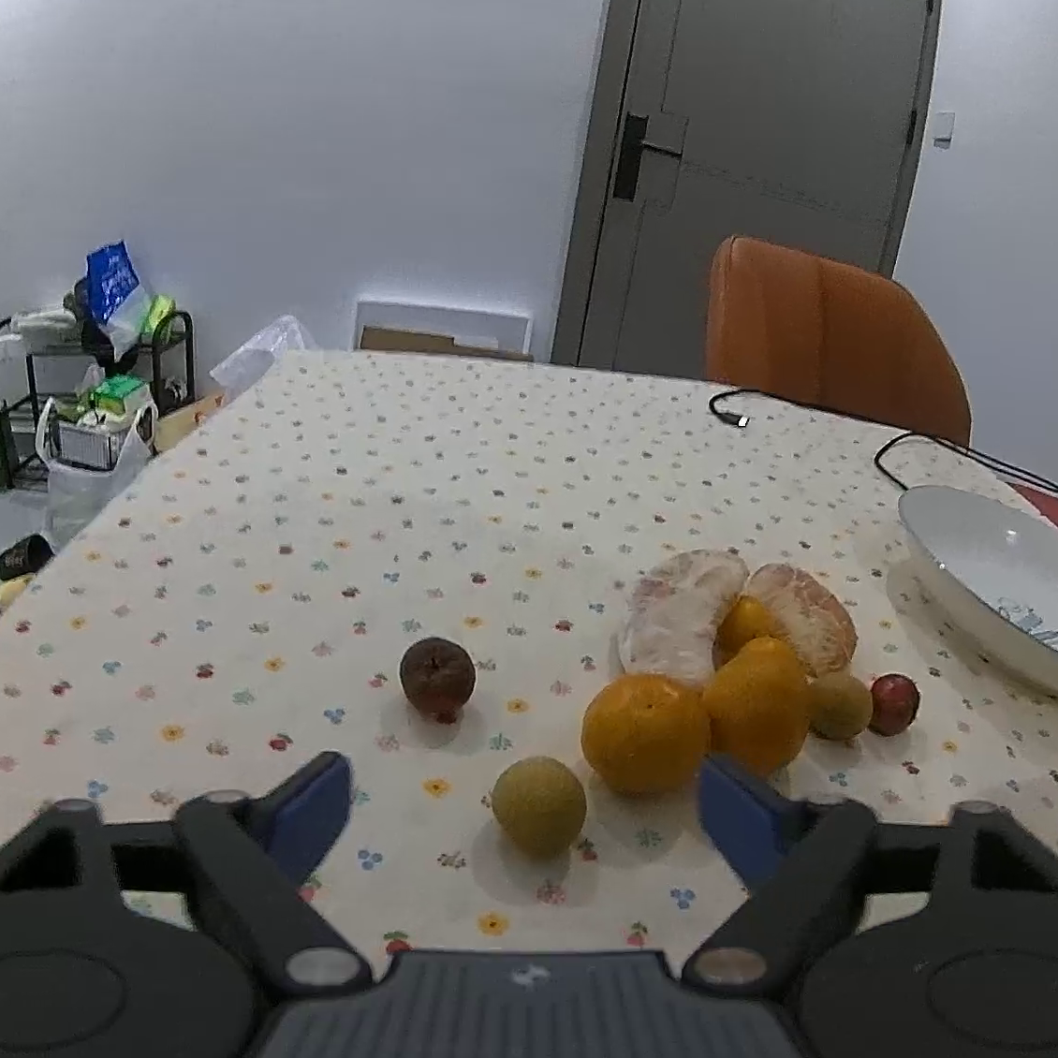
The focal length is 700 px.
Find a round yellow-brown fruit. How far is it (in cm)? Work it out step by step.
Pixel: (647, 723)
Edge pixels: (581, 734), (708, 734)
Size in the image = 708 − 581 = 127 px
Actual size ≈ 3.8 cm
Depth = focal length × actual size ÷ size in the image = 700 × 3.8 ÷ 127 = 20.9 cm
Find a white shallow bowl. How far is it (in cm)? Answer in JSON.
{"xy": [1027, 592], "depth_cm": 36.8}
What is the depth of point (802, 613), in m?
0.289
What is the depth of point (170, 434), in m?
1.524
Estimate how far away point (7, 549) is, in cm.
144.8
